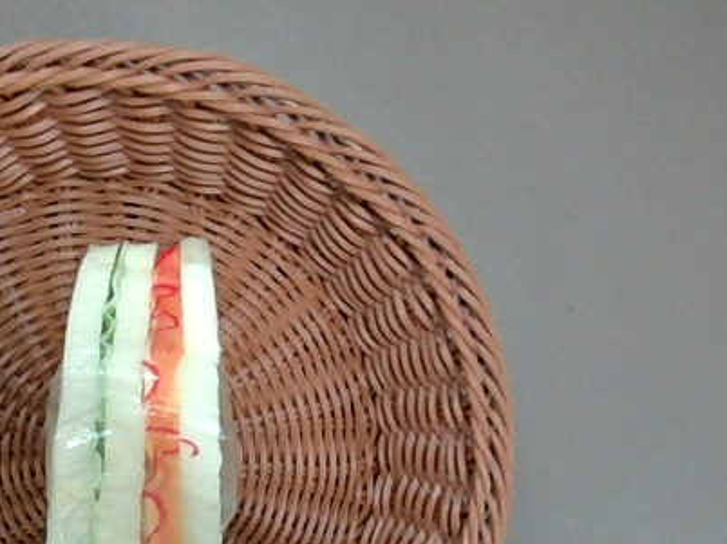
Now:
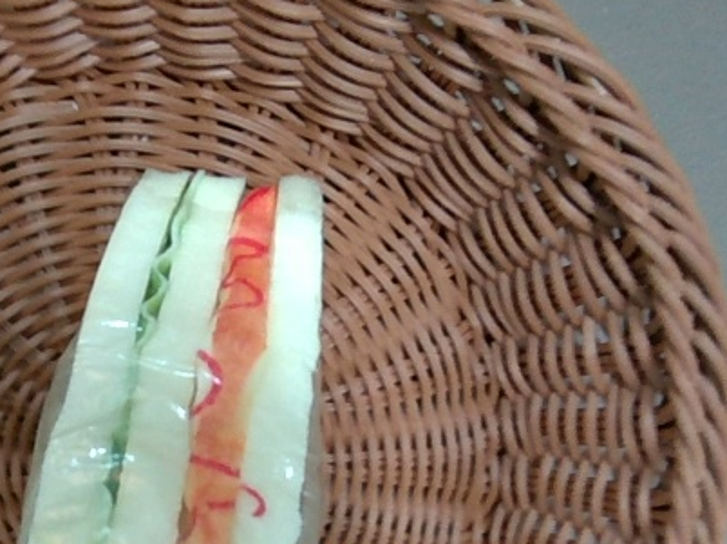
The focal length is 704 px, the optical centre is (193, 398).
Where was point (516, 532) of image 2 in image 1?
[393, 450]
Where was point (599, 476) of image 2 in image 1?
[429, 395]
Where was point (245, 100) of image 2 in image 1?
[139, 184]
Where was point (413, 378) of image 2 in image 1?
[294, 354]
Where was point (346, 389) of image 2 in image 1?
[248, 370]
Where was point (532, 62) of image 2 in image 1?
[306, 138]
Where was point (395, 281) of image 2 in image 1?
[267, 288]
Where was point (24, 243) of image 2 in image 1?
[4, 310]
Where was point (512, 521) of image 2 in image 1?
[390, 443]
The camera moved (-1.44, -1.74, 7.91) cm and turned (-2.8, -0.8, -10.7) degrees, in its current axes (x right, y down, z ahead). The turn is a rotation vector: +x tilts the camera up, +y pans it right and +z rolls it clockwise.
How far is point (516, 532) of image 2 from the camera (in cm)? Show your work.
Match in image 1: (393, 450)
Lens distortion: small
Without the rotation = (393, 450) rotated by (2.8, 0.8, 10.7) degrees = (393, 453)
Disparity in x = 393 - 516 = -123 px
Pixels from centre = 393 - 193 = 200 px
Depth = (focal length * move right - pixels from centre * move ahead) / disparity = (704 * (-1.44) - 200 * 7.91) / (-123) = (-1013.76 - 1582) / (-123) = -2595.76 / (-123) = 21.1 cm
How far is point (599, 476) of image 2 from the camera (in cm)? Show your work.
Match in image 1: (429, 395)
Lens distortion: small
Without the rotation = (429, 395) rotated by (2.8, 0.8, 10.7) degrees = (440, 406)
Disparity in x = 440 - 599 = -159 px
Pixels from centre = 440 - 193 = 247 px
Depth = (focal length * move right - pixels from centre * move ahead) / disparity = (704 * (-1.44) - 247 * 7.91) / (-159) = (-1013.76 - 1953.77) / (-159) = -2967.53 / (-159) = 18.7 cm
